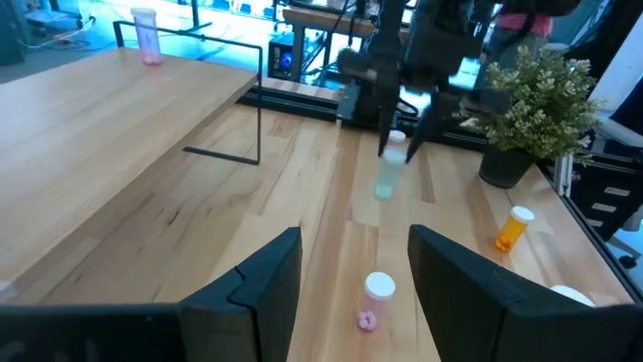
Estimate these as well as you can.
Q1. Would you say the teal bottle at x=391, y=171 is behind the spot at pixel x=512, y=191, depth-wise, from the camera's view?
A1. No

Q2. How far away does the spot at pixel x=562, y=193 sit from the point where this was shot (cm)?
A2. Around 58 cm

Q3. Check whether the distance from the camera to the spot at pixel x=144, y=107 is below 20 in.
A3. Yes

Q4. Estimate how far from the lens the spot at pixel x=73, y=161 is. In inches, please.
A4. Around 9 in

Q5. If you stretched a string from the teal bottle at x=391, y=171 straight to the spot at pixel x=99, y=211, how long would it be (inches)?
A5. Around 12 in

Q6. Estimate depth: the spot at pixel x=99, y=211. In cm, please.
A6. Around 20 cm

